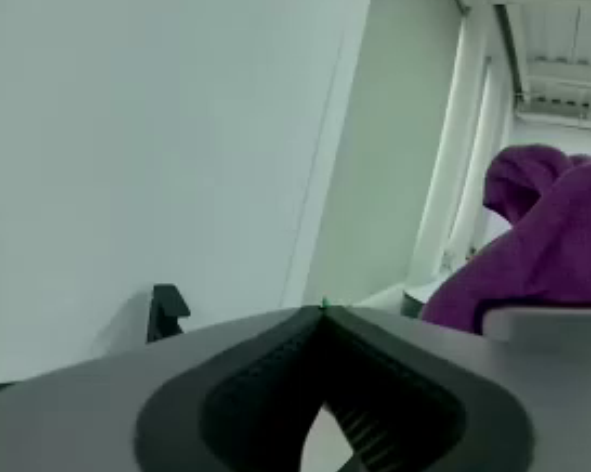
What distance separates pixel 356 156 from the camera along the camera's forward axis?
1.367 metres

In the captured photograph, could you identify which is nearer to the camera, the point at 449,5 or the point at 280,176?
the point at 280,176

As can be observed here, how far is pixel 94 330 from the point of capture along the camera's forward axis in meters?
0.547

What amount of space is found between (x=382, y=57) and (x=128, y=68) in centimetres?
119.7

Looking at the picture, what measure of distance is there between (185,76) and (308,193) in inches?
18.00

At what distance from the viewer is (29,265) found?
1.419ft

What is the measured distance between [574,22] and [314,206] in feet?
10.679

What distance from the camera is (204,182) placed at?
2.033 feet

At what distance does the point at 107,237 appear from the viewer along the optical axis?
0.513 metres

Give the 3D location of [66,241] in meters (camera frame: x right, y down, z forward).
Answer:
(-0.353, 0.024, 0.464)

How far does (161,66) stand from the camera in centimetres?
46.8

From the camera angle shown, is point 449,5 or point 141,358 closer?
point 141,358

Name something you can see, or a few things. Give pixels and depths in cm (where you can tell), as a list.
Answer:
- faucet [163, 306]: 54.1 cm
- cloth [561, 237]

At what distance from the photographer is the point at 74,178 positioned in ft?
1.447

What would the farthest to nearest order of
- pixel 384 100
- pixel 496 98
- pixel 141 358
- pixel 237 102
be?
pixel 496 98 > pixel 384 100 > pixel 237 102 > pixel 141 358

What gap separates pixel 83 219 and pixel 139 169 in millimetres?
120

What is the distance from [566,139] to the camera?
3.722m

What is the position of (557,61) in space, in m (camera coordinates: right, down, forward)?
(3.163, -1.919, 2.823)
